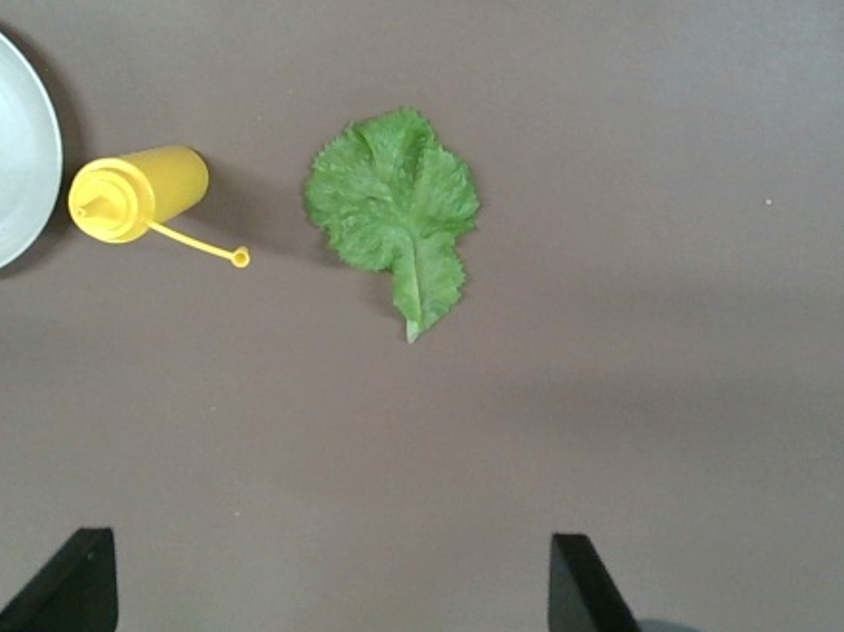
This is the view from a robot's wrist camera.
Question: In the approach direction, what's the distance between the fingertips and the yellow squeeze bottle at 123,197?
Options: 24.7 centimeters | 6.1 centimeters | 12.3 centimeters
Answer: 24.7 centimeters

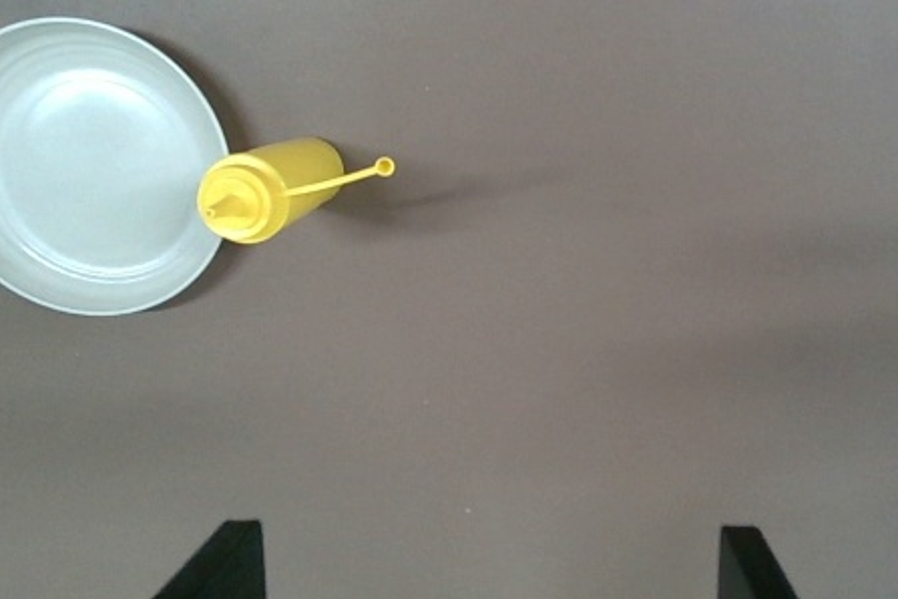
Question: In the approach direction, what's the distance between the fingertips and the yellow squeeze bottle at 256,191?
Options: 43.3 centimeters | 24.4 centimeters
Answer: 24.4 centimeters

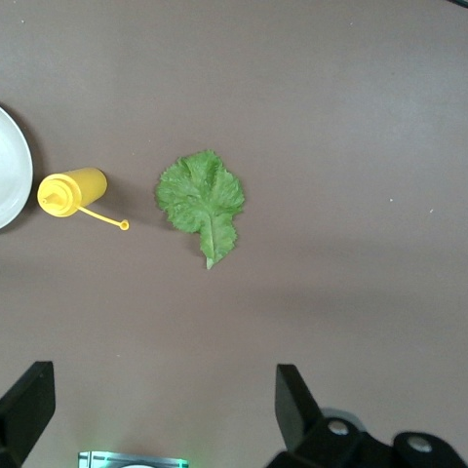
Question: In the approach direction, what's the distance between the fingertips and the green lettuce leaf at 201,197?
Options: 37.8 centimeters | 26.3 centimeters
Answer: 37.8 centimeters

